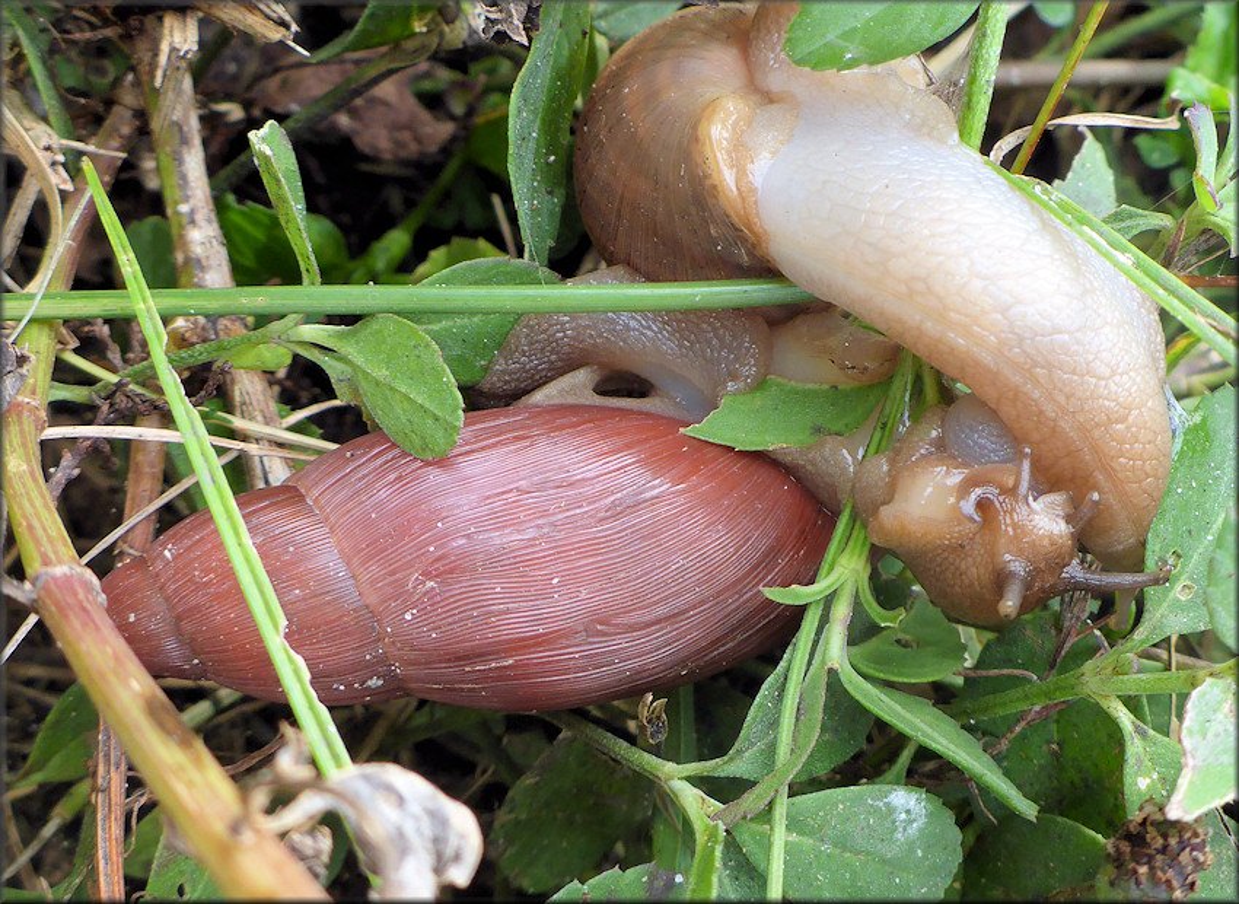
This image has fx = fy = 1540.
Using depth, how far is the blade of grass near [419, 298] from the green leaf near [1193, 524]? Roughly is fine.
53 millimeters
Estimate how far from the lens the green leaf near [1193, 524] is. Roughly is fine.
Roughly 100 millimeters.
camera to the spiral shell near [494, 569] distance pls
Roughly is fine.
About 101 millimeters from the camera.
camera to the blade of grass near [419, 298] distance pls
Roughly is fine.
Approximately 103 millimeters.
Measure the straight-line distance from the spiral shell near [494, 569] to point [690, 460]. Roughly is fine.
That's roughly 16 millimeters.
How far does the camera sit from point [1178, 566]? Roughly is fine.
Point [1178, 566] sits about 99 millimeters away.
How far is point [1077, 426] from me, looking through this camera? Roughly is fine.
Somewhere near 104 millimeters.
